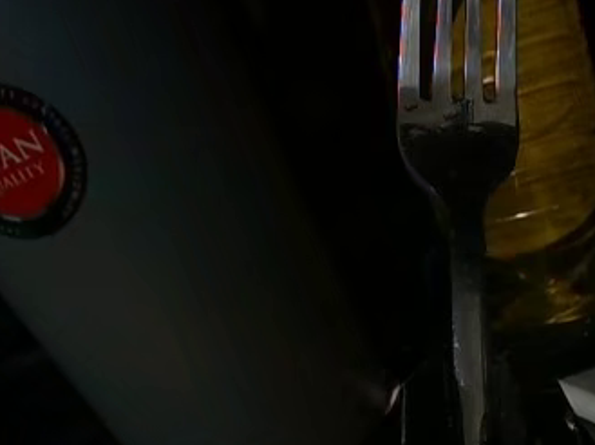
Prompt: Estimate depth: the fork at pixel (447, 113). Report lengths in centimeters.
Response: 11.7 centimeters

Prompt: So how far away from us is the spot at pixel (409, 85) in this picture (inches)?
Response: 4.7 inches

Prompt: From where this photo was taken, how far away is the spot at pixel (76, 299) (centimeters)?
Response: 23.9 centimeters

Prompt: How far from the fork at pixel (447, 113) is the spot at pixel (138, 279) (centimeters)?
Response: 14.4 centimeters

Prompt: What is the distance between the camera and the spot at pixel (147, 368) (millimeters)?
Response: 247 millimeters

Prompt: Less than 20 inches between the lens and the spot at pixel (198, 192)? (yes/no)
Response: yes

